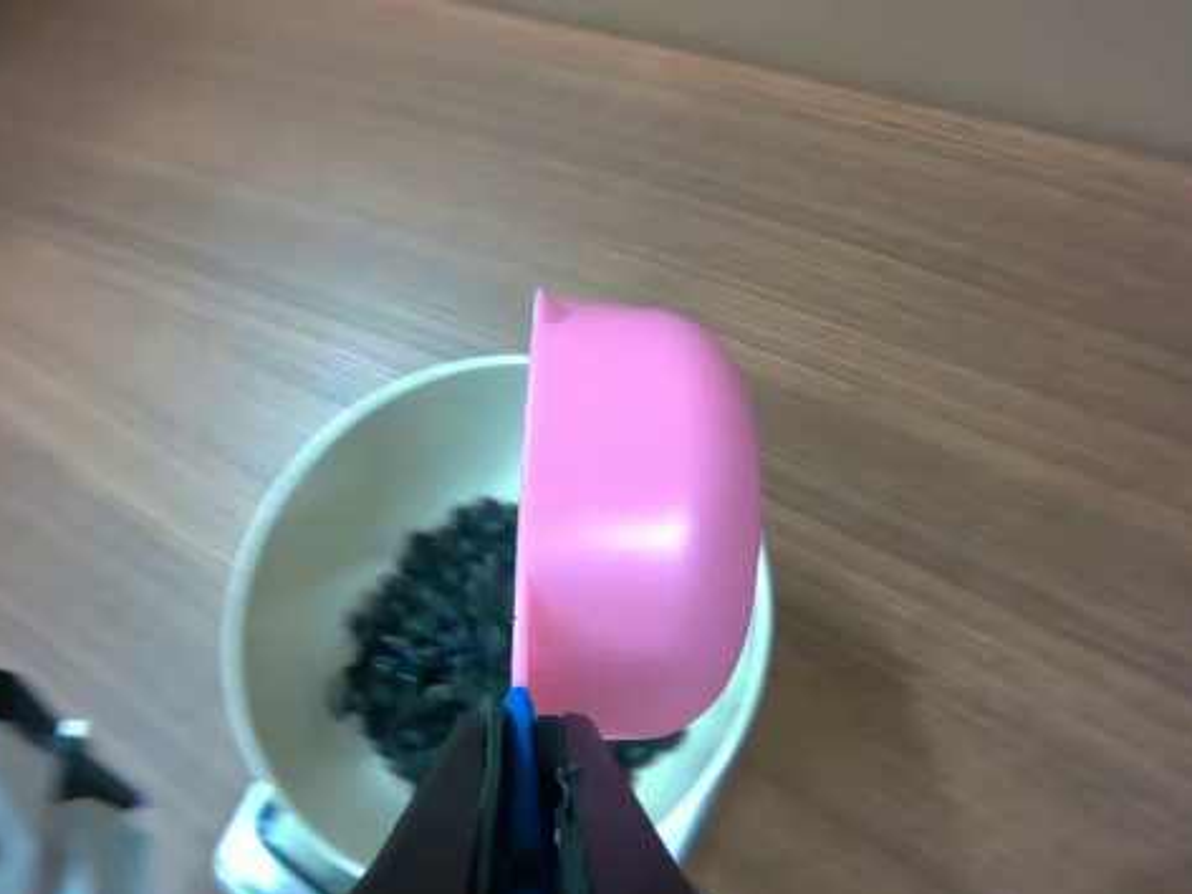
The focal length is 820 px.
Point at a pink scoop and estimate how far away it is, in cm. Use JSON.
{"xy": [642, 491], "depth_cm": 11.5}
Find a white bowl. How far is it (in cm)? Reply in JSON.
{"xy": [417, 453], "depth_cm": 30.7}
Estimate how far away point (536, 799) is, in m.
0.08
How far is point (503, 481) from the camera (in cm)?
32.1
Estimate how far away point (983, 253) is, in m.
0.37
